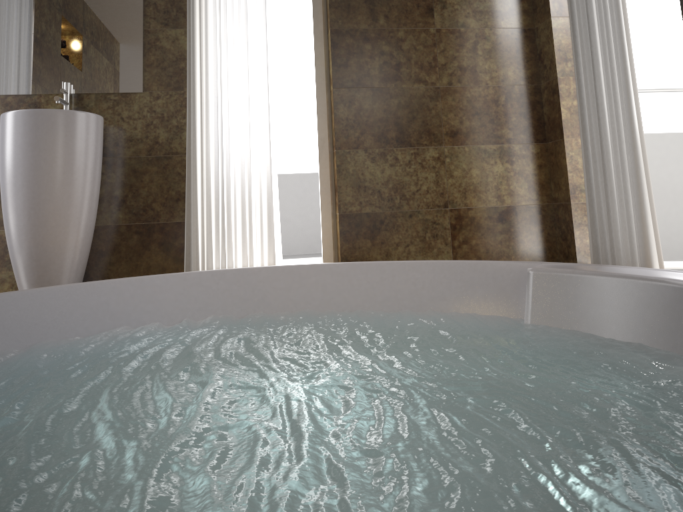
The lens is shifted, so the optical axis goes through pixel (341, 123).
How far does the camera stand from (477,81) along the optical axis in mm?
3438

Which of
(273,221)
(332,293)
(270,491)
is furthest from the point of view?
(273,221)

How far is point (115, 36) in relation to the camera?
10.4ft

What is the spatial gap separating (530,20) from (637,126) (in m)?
1.18

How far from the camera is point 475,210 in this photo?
3.31 metres

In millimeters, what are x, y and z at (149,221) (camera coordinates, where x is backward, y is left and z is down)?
(-3063, 1023, 519)

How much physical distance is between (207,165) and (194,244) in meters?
0.42

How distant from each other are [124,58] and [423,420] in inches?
111

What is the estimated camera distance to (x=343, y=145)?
327 cm

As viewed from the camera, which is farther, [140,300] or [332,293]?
[332,293]

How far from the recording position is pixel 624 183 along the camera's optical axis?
2.63 m

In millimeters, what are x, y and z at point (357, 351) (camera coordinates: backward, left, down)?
(-1189, -32, 470)

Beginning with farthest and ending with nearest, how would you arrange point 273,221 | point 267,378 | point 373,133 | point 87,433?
point 373,133 > point 273,221 > point 267,378 > point 87,433

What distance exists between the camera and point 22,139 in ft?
8.62

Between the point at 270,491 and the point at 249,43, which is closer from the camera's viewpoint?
the point at 270,491

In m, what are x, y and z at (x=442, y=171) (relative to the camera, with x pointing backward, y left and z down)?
(-3.32, -0.58, 0.28)

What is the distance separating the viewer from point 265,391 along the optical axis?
0.94m

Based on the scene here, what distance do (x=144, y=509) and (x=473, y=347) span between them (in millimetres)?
771

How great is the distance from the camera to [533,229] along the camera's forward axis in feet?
11.0

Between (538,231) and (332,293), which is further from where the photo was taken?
(538,231)

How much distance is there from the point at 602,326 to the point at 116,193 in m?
2.53

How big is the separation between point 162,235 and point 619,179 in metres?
2.29

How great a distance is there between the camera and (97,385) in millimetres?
1028
